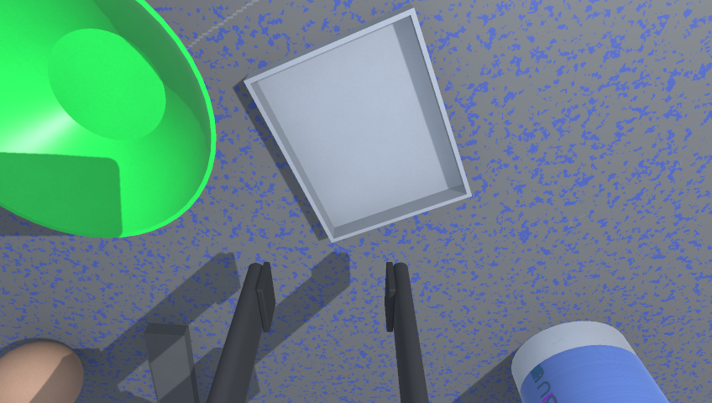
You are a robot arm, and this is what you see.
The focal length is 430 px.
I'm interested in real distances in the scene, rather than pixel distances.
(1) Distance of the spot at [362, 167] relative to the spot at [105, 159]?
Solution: Roughly 3.8 in
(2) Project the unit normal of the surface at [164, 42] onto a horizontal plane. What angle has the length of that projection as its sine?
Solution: Roughly 50 deg
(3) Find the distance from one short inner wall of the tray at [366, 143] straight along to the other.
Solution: Roughly 2.7 in
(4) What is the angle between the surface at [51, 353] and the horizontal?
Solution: Roughly 74 deg
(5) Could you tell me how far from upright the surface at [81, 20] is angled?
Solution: Roughly 45 deg
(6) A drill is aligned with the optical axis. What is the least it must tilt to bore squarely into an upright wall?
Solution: Roughly 58 deg
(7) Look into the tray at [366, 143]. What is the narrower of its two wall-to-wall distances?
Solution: Roughly 2.2 in
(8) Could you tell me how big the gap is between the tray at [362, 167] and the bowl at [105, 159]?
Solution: Roughly 0.6 in
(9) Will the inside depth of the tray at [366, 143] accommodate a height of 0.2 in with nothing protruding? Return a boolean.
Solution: True
